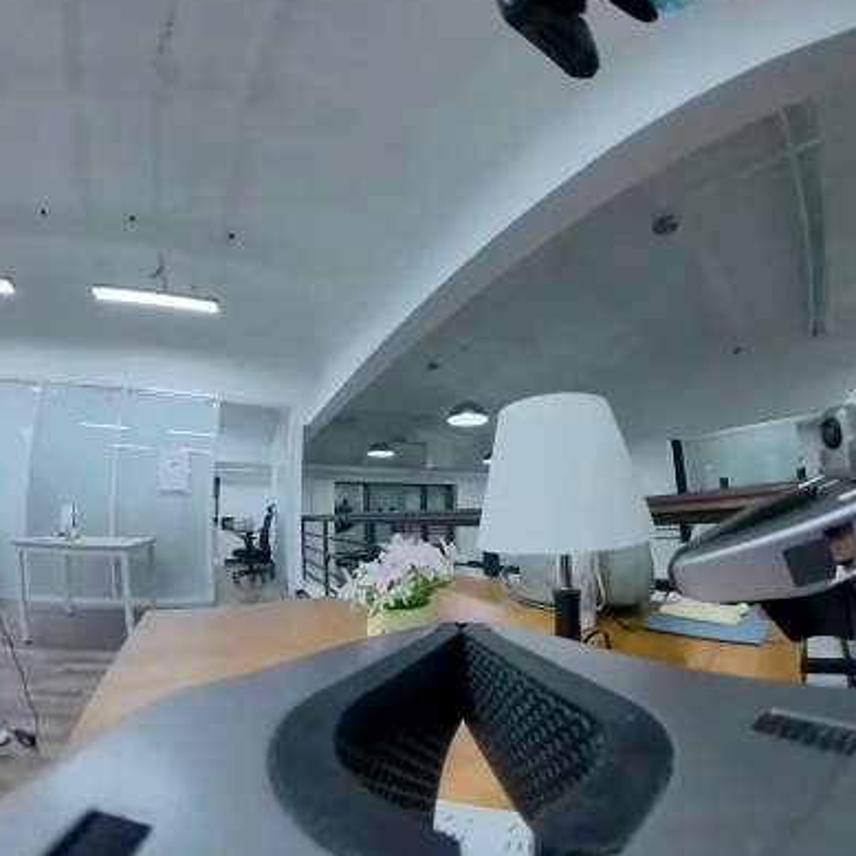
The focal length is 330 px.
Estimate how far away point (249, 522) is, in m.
4.352
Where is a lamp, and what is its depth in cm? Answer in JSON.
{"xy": [564, 489], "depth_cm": 32.1}
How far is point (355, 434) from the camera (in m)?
5.397
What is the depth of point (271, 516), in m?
4.510
